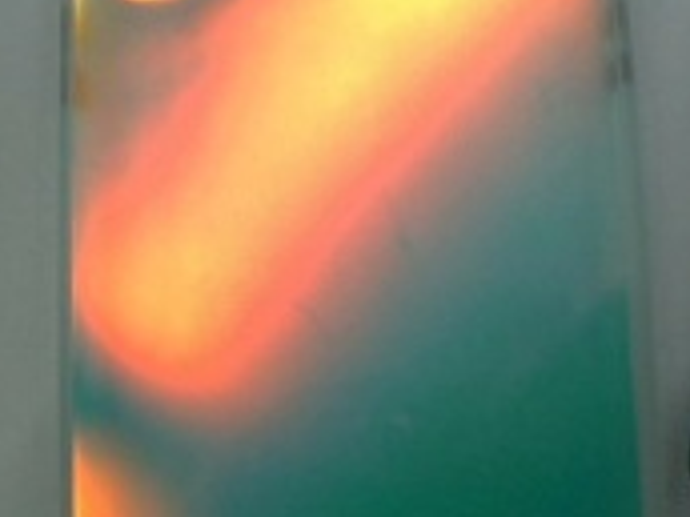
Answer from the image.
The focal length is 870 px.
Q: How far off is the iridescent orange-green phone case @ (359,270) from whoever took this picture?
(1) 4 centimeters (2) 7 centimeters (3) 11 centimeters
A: (3) 11 centimeters
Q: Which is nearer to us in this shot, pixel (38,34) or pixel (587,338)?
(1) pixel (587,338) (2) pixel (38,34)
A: (1) pixel (587,338)
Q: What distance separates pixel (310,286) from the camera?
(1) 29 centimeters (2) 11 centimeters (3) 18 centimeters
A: (2) 11 centimeters
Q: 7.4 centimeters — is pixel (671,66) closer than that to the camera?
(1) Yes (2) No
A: (2) No
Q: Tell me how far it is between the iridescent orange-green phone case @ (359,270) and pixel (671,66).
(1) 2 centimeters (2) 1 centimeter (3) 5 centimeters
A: (3) 5 centimeters
